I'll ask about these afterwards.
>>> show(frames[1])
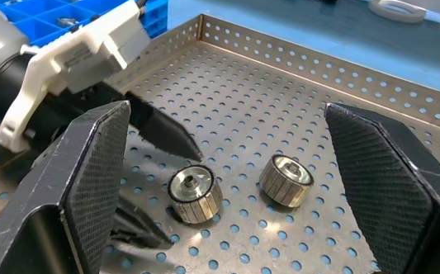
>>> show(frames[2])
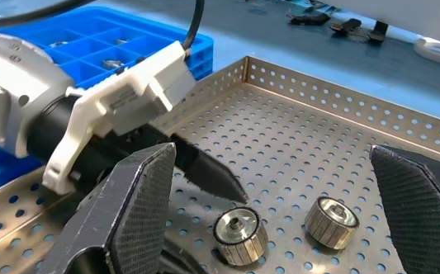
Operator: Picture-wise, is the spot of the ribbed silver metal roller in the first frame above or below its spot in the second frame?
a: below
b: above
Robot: b: above
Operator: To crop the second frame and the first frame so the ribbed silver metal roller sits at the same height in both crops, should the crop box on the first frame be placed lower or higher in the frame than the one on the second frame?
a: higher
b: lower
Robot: a: higher
